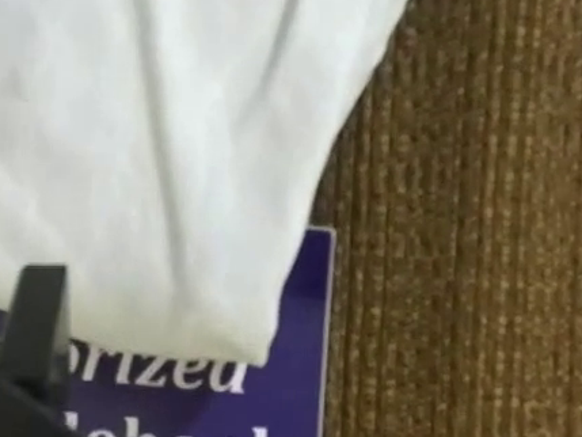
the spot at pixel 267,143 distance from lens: 0.18 meters
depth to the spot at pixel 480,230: 0.21 meters
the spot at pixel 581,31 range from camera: 0.21 meters
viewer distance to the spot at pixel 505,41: 0.20 meters
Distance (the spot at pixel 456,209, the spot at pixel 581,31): 0.04 meters
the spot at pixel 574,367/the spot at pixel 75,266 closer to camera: The spot at pixel 75,266
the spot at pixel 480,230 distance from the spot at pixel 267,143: 0.05 meters
